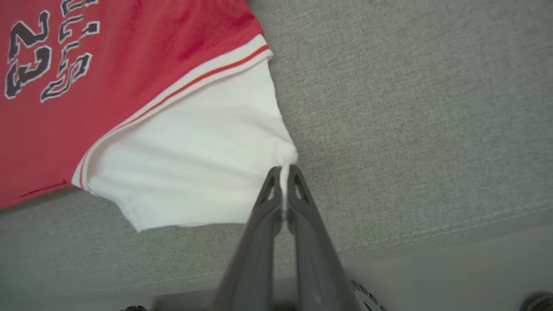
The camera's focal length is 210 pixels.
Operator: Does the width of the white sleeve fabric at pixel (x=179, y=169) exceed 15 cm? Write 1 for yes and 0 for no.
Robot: 0
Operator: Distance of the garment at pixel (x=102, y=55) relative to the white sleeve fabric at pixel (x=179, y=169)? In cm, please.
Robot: About 11.2 cm.
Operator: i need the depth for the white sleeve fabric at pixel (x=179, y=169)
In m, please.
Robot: 0.141 m.
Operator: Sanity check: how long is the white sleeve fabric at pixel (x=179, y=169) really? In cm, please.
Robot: Maybe 12.6 cm.
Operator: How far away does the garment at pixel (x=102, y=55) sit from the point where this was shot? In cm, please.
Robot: I'd say 15.9 cm.
